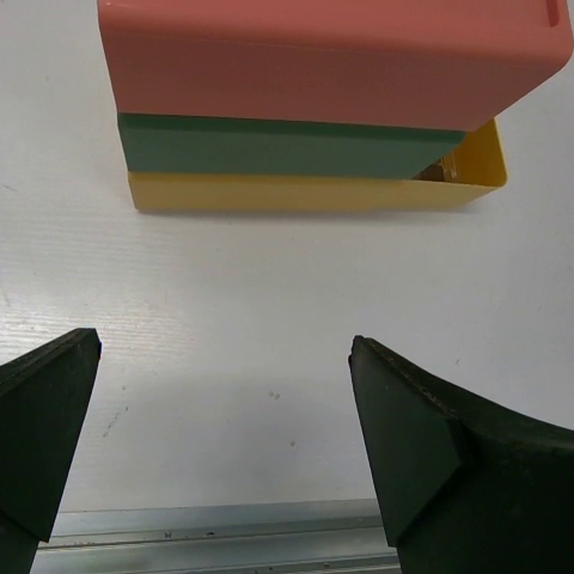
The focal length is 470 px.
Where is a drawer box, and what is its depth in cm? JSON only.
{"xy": [440, 65], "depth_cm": 20.1}
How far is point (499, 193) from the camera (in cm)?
43.8
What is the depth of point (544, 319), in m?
0.42
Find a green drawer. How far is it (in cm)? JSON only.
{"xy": [162, 144], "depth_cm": 25.7}
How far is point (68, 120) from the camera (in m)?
0.38
